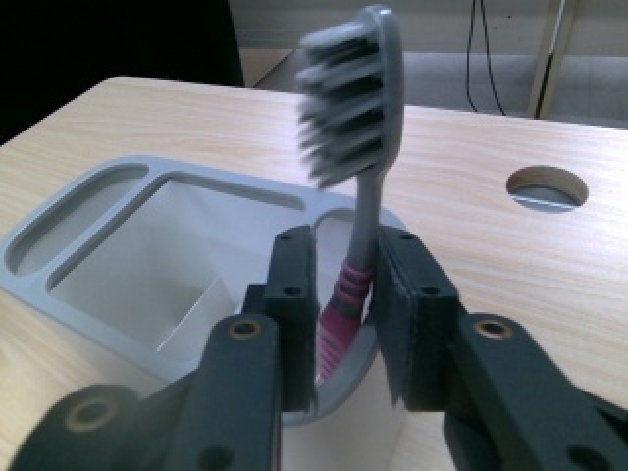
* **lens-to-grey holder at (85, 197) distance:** 18.6 cm.
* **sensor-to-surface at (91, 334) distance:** 12.3 cm.
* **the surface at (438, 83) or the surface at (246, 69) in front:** The surface at (438, 83).
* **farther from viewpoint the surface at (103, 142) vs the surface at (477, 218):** The surface at (103, 142).
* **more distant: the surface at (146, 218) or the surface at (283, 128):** The surface at (283, 128).
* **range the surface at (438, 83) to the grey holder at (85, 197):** 158.6 cm.
